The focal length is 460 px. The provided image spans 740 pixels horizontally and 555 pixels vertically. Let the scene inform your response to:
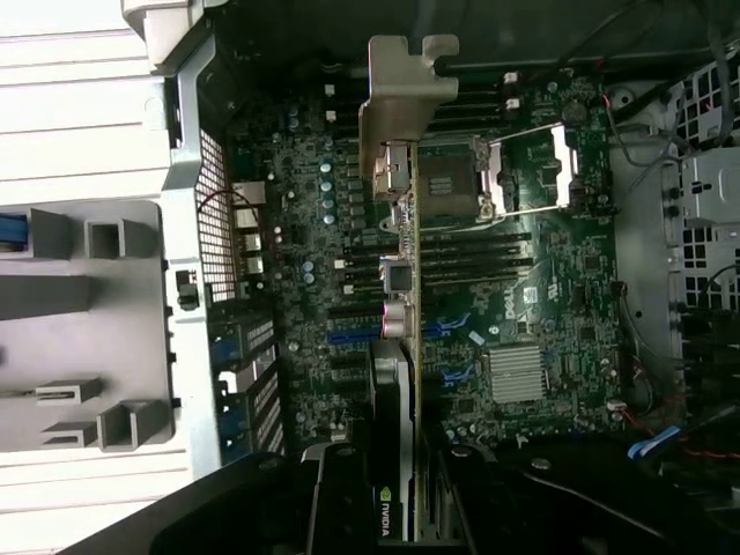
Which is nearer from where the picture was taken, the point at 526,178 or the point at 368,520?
the point at 368,520

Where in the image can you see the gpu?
(397,302)

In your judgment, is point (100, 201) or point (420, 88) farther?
point (100, 201)

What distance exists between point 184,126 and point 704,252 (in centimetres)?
39.2

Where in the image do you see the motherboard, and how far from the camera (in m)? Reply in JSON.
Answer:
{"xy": [545, 290], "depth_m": 0.375}

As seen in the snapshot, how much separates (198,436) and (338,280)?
6.46 inches

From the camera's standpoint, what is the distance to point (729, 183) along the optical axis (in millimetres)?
296

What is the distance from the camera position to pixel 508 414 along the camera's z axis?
1.237 feet

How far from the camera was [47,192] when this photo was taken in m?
0.386

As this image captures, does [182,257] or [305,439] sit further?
[305,439]

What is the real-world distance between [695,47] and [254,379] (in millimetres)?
417

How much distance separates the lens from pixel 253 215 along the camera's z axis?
0.315 m

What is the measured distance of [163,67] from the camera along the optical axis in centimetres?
22.7

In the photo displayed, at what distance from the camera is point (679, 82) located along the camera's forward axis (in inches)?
14.80

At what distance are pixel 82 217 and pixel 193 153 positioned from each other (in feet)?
0.698

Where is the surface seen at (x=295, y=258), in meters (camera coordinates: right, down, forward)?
(-0.059, -0.020, 0.370)

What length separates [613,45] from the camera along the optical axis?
0.341m

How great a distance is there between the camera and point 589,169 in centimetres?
37.5

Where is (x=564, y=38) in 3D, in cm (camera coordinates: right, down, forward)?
(14.4, -17.9, 33.0)
